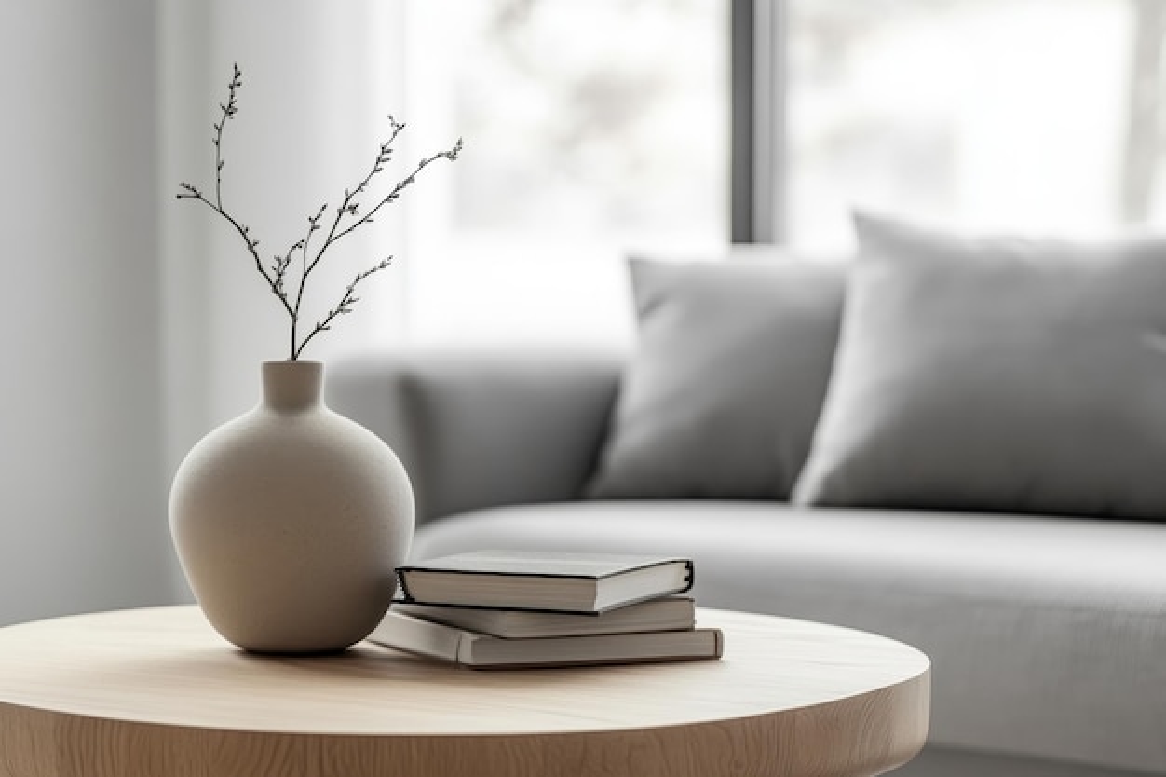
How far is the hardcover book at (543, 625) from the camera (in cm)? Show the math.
Edges: (392, 610), (694, 602)
Actual span ≈ 23.3 cm
Span in the image = sqrt((694 - 392)^2 + (610 - 602)^2) = 302 px
Focal length ≈ 3010 px
Distance from the camera = focal length * actual span / span in the image = 3010 * 23.3 / 302 = 232.2 cm
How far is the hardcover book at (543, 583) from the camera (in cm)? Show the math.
Edges: (398, 577), (692, 587)
Actual span ≈ 22.8 cm
Span in the image = sqrt((692 - 398)^2 + (587 - 577)^2) = 294 px
Distance from the camera = focal length * actual span / span in the image = 3010 * 22.8 / 294 = 233.4 cm
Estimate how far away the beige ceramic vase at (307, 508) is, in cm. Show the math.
Edges: (292, 361), (292, 653)
Actual span ≈ 23.0 cm
Span in the image = 653 - 361 = 292 px
Distance from the camera = focal length * actual span / span in the image = 3010 * 23.0 / 292 = 237.1 cm
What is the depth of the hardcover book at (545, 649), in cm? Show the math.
Edges: (368, 636), (721, 656)
Actual span ≈ 27.3 cm
Span in the image = sqrt((721 - 368)^2 + (656 - 636)^2) = 354 px
Distance from the camera = focal length * actual span / span in the image = 3010 * 27.3 / 354 = 232.1 cm
